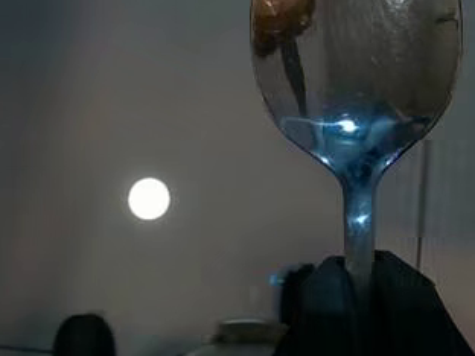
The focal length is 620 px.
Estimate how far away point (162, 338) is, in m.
0.640
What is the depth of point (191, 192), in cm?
64.3
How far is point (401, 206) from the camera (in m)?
0.623
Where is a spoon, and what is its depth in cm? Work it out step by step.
Location: (353, 32)
Edge pixels: (253, 66), (459, 66)
Apparent size = 459 - 253 = 206 px
Physical size ≈ 3.9 cm
Distance = focal length * physical size / apparent size = 620 * 3.9 / 206 = 11.7 cm
